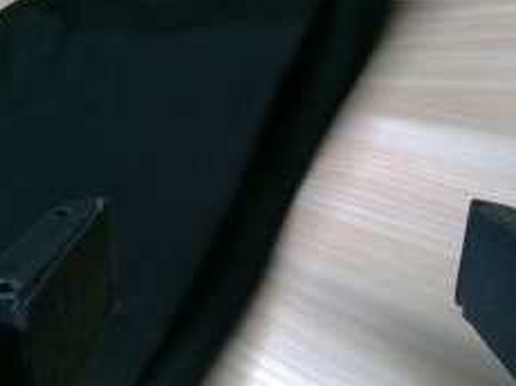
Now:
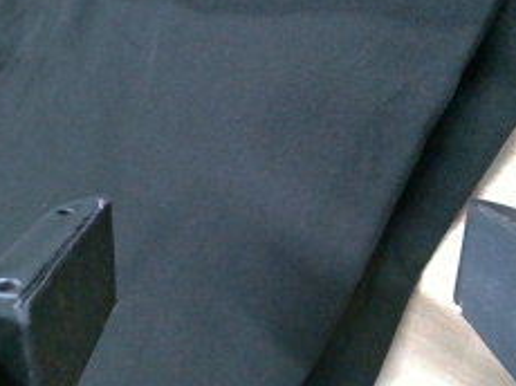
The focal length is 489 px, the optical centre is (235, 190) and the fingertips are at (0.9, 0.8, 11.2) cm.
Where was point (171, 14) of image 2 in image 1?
[126, 40]
